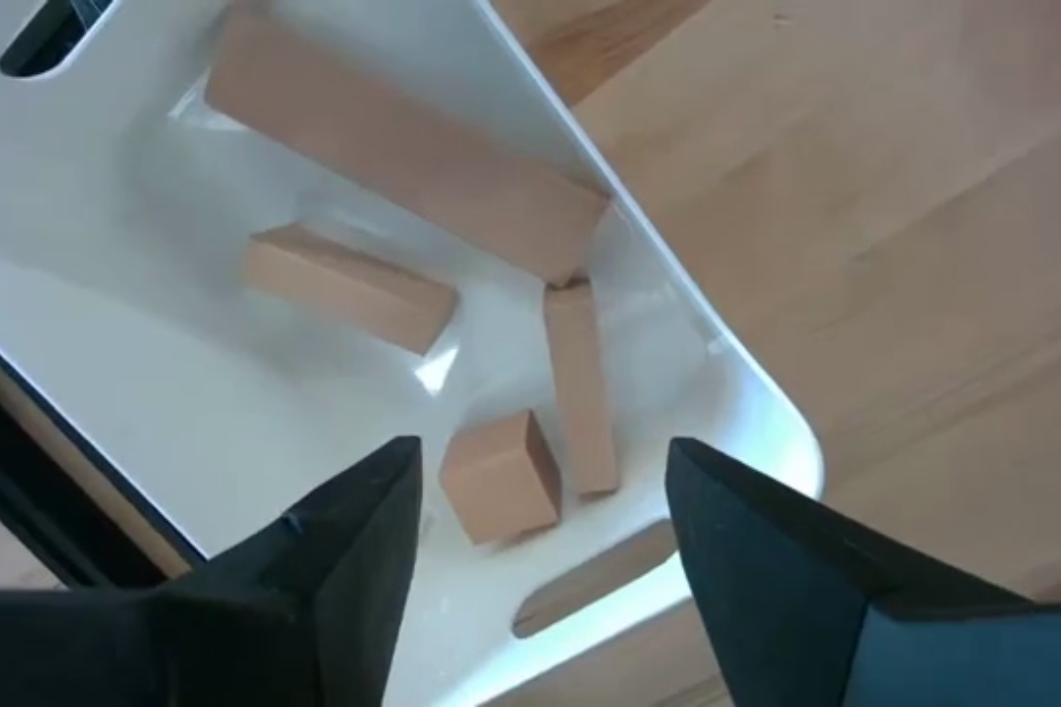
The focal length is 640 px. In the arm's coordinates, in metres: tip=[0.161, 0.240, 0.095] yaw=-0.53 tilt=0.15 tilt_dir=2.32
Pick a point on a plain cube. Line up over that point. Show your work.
Plain cube: pixel (500, 470)
Spot straight below the gripper: (573, 337)
Error right in the image ~ -0.021 m
Error up in the image ~ -0.043 m
Image right, in the arm's axes = (cos(yaw), sin(yaw)) = (cos(-0.53), sin(-0.53)) = (0.863, -0.506)
Image up, in the arm's axes = (-sin(yaw), cos(yaw)) = (0.506, 0.863)
Move = error right * image right + error up * image up = -0.021 * (0.863, -0.506) + (-0.043) * (0.506, 0.863) = (-0.040, -0.026) m
Goal = tip + move = (0.161, 0.240) + (-0.040, -0.026) = (0.121, 0.214) m
Distance to move = sqrt((-0.040)**2 + (-0.026)**2) = 0.048 m
Lined up before the move (within 0.02 m)? 0.048 >= 0.02, so no
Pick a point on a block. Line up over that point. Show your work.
Block: pixel (425, 160)
Spot straight below the gripper: (573, 337)
Error right in the image ~ -0.047 m
Error up in the image ~ 0.051 m
Image right, in the arm's axes = (cos(yaw), sin(yaw)) = (cos(-0.53), sin(-0.53)) = (0.863, -0.506)
Image up, in the arm's axes = (-sin(yaw), cos(yaw)) = (0.506, 0.863)
Move = error right * image right + error up * image up = -0.047 * (0.863, -0.506) + 0.051 * (0.506, 0.863) = (-0.015, 0.068) m
Goal = tip + move = (0.161, 0.240) + (-0.015, 0.068) = (0.146, 0.308) m
Distance to move = sqrt((-0.015)**2 + 0.068**2) = 0.070 m
Lined up before the move (within 0.02 m)? 0.070 >= 0.02, so no
